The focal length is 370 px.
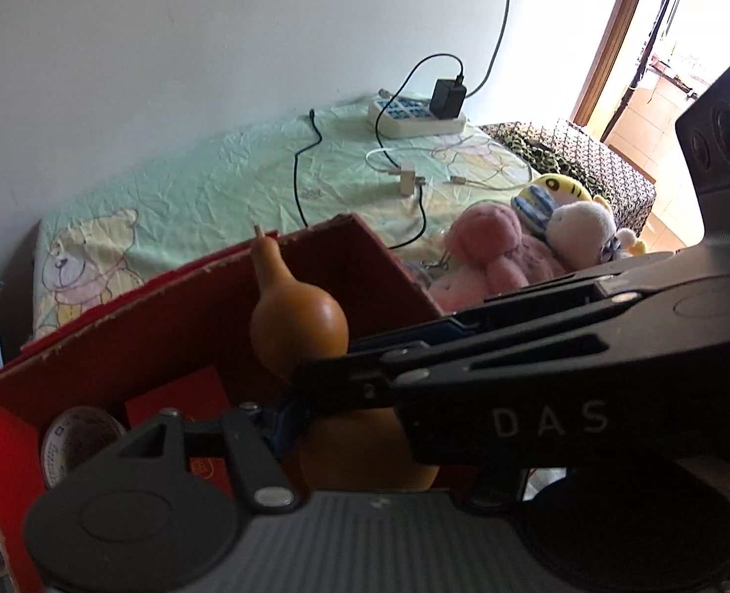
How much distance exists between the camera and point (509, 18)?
0.651 m

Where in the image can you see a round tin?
(79, 441)

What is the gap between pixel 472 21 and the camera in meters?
0.623

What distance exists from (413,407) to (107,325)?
192 millimetres

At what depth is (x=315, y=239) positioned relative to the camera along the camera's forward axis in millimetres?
236

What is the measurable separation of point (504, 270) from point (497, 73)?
2.610 feet

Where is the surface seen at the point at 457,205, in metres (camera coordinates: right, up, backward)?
(0.122, 0.122, -0.469)

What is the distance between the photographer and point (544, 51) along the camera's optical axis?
2.658 feet

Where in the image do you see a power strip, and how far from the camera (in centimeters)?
(412, 116), 56.0 centimeters

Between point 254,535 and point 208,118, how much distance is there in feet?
1.954

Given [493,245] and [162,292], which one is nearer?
[162,292]

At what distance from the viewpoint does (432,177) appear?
0.506 m

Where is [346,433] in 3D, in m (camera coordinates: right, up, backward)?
(-0.006, -0.043, -0.110)

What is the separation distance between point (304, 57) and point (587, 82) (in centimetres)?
121.4

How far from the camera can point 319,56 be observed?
1.727 ft

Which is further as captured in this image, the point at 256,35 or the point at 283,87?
the point at 283,87

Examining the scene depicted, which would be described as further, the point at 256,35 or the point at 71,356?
the point at 256,35

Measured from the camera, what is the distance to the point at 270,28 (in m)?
0.437

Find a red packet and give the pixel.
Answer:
(177, 402)

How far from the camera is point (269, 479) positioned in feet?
0.216

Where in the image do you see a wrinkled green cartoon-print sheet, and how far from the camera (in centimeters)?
(190, 190), 44.4 centimeters
